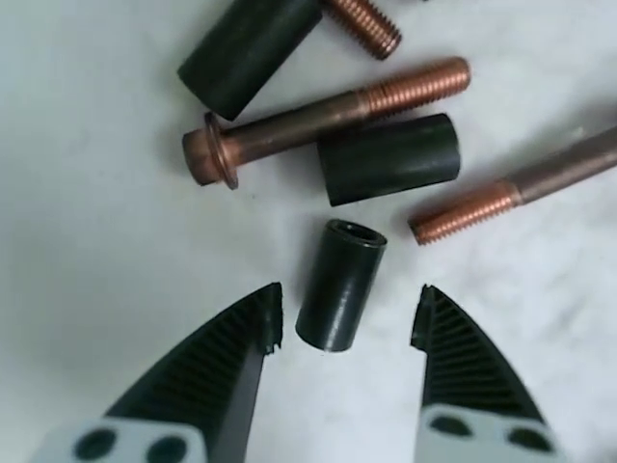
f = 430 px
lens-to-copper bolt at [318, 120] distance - 0.117 m
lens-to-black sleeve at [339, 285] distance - 0.126 m
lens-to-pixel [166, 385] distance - 0.089 m
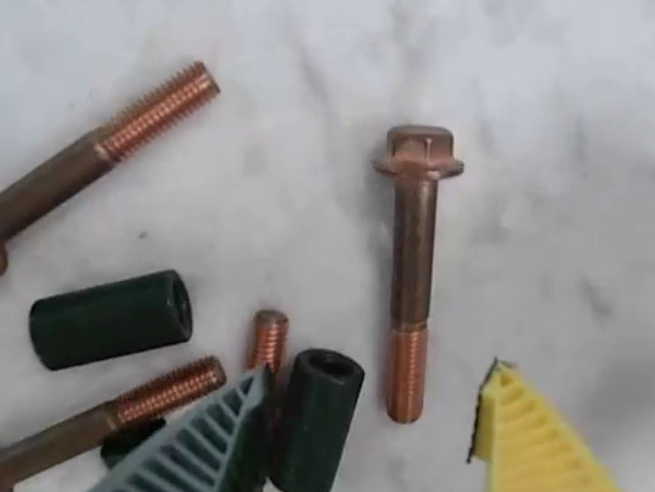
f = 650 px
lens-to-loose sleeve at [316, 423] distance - 0.165 m
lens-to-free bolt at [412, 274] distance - 0.163 m
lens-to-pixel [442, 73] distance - 0.163 m
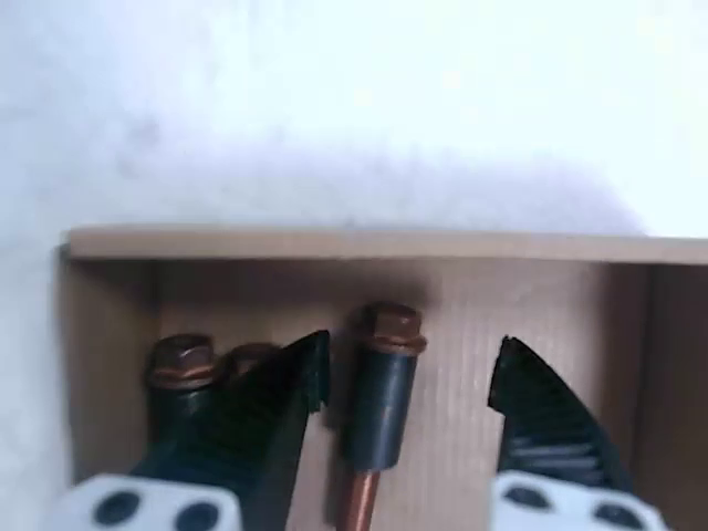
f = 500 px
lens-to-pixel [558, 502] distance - 0.079 m
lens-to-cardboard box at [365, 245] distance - 0.084 m
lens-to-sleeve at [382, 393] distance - 0.131 m
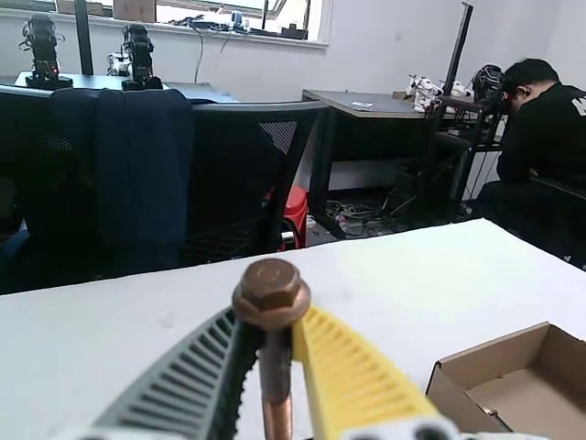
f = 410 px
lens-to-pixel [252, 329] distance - 0.114 m
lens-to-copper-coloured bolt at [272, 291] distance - 0.109 m
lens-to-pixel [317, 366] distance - 0.096 m
